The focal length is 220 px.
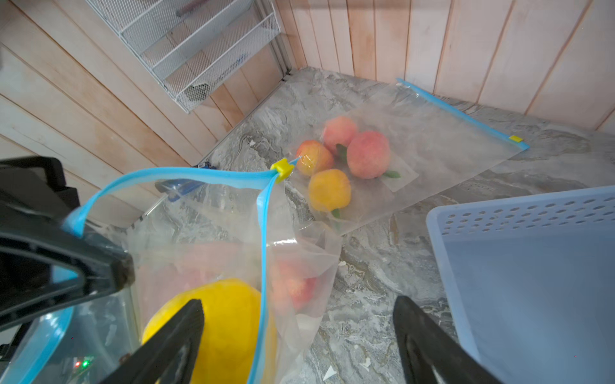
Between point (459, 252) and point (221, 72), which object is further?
point (221, 72)

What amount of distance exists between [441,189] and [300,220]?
245 mm

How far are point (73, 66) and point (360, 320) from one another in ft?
2.406

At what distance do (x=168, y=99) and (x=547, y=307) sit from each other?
81.3 centimetres

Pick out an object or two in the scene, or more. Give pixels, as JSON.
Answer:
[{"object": "yellow slider", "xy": [282, 168]}]

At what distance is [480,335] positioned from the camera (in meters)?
0.247

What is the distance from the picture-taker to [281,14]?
612mm

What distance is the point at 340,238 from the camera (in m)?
0.370

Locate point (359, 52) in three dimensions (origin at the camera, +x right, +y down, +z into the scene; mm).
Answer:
(153, -302, 509)

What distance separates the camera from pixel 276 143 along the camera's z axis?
56.8cm

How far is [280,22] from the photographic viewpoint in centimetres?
63.2

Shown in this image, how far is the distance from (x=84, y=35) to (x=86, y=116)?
167 mm

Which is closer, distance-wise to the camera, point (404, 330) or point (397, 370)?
point (404, 330)

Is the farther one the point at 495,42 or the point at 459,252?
the point at 495,42

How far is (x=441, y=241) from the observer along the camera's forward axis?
0.786ft

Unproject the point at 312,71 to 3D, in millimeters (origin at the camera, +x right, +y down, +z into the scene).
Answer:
(55, -343, 672)

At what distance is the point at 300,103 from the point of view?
0.613 metres

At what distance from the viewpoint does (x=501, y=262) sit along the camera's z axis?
0.887ft
